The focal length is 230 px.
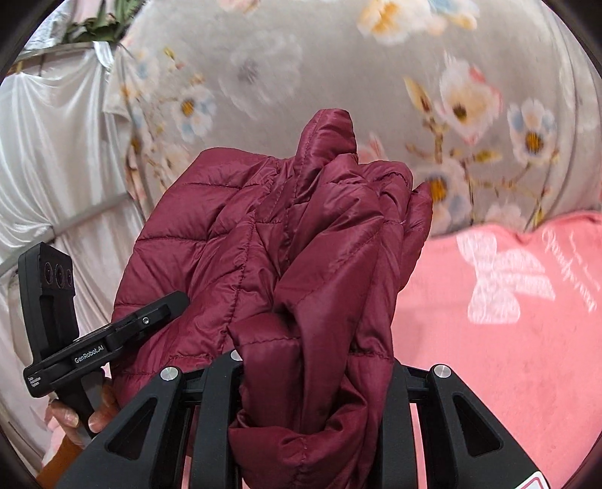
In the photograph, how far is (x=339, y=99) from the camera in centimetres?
38.4

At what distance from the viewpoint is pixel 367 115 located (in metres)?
0.391

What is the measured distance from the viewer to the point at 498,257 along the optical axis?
0.380m

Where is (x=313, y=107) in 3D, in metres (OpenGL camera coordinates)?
(0.021, 0.296, -0.407)

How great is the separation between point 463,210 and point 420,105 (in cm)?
27.2

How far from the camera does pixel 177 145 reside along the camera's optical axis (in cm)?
56.4

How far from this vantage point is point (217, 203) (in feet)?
0.538

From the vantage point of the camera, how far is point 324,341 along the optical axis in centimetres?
7.3

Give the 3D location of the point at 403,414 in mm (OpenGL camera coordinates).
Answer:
(30, -48, -52)

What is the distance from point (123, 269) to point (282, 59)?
0.777m

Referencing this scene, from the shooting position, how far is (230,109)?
0.459 metres

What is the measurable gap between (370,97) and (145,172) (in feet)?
2.416

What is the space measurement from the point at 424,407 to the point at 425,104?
0.488 m

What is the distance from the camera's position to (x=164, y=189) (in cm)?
68.3

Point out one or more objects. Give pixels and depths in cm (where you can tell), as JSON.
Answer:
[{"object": "pink blanket", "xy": [508, 320]}, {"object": "jacket", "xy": [301, 233]}, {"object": "floral sheet", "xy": [339, 75], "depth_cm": 35.3}]

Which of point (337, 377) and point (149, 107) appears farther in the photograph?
point (149, 107)

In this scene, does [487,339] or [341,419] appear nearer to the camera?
[341,419]

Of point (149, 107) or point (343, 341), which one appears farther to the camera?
point (149, 107)
